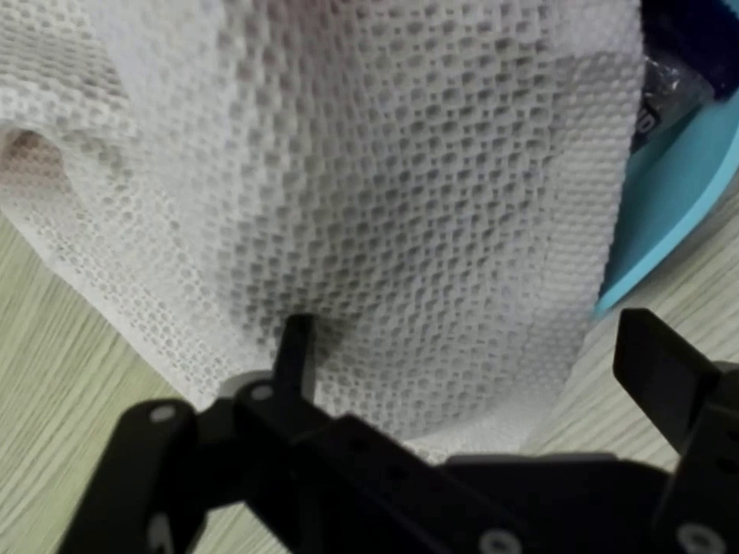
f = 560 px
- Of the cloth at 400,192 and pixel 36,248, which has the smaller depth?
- the cloth at 400,192
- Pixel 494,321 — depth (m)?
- About 0.160 m.
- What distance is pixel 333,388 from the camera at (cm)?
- Depth: 16.8 cm.
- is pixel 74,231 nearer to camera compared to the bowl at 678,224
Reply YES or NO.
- NO
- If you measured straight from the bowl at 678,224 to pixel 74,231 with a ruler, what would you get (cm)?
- Just about 22.8 cm.
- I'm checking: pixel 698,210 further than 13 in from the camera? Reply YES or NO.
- NO
